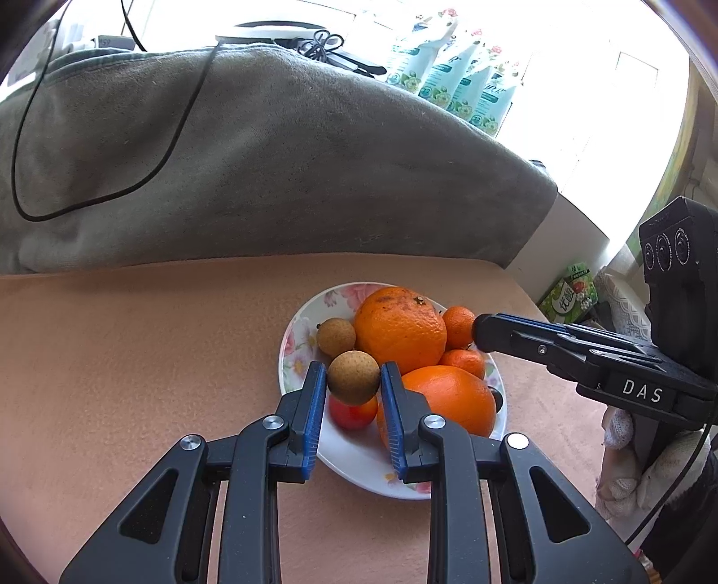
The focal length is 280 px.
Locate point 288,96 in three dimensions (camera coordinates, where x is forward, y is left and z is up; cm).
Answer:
(15.1, 4.6, 14.2)

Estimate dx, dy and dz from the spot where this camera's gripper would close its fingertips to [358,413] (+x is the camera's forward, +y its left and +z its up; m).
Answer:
(0.028, -0.003, -0.036)

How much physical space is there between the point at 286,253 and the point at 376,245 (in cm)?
10.4

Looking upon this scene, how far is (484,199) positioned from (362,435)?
0.302 meters

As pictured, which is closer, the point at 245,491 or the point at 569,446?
the point at 245,491

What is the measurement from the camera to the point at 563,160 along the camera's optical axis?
4.364 feet

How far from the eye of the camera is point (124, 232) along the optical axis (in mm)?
156

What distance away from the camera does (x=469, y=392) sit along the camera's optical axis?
144mm

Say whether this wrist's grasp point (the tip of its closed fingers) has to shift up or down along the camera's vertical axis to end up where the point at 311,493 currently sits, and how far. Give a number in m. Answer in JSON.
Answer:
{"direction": "down", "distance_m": 0.082}

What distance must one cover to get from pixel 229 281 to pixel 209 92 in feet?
0.518

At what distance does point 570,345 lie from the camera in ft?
0.325

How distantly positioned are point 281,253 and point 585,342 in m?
0.245

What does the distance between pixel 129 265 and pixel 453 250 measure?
0.385 meters

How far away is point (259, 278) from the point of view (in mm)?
237

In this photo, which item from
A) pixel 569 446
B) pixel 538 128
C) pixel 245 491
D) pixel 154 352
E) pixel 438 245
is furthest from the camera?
pixel 538 128

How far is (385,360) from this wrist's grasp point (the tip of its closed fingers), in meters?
0.054

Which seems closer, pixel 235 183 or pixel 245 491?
pixel 245 491

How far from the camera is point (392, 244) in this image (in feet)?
1.020

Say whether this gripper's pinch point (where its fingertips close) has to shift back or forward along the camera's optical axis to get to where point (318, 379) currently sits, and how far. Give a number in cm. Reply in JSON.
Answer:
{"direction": "back", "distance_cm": 2.2}

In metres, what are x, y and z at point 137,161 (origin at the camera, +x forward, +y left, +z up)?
(0.135, 0.156, 0.100)

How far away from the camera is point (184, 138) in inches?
5.59

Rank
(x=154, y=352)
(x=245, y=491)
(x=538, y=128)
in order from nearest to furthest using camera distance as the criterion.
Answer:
1. (x=245, y=491)
2. (x=154, y=352)
3. (x=538, y=128)

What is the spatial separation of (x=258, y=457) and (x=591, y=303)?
82.7cm

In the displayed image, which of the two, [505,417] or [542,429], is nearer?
[505,417]

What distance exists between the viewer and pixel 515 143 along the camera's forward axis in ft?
3.850

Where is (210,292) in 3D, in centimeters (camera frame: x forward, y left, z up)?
(21.3, 12.2, 0.6)

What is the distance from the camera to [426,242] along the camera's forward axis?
33.1cm
